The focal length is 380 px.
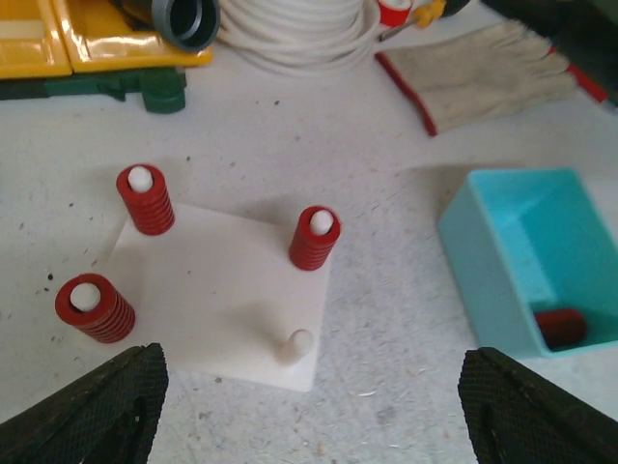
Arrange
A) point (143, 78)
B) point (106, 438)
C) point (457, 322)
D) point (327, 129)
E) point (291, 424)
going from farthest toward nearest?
point (327, 129) > point (143, 78) > point (457, 322) > point (291, 424) > point (106, 438)

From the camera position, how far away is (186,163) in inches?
12.97

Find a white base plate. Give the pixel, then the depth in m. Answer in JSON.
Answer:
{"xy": [217, 300], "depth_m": 0.271}

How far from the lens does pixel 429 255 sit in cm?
33.6

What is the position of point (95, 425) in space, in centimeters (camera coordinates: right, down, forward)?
(-4.0, 3.5, 6.8)

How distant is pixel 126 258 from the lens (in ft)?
0.887

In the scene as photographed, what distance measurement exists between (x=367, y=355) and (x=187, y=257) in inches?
6.04

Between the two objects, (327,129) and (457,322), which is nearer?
(457,322)

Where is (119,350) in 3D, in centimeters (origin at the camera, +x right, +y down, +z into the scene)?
(-13.1, 7.6, 24.9)

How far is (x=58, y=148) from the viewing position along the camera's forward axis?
31.2 centimetres

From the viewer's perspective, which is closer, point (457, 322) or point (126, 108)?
point (457, 322)

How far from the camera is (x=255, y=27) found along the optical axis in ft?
1.207

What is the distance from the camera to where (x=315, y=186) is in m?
0.346

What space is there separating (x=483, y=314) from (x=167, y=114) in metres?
0.327

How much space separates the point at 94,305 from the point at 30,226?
12.9cm

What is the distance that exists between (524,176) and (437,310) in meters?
0.134

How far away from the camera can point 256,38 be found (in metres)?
0.379

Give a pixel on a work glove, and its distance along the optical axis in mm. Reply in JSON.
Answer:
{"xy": [483, 68], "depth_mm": 448}

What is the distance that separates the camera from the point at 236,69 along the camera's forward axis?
39.3 cm

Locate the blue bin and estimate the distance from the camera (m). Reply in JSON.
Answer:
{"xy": [502, 280], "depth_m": 0.274}
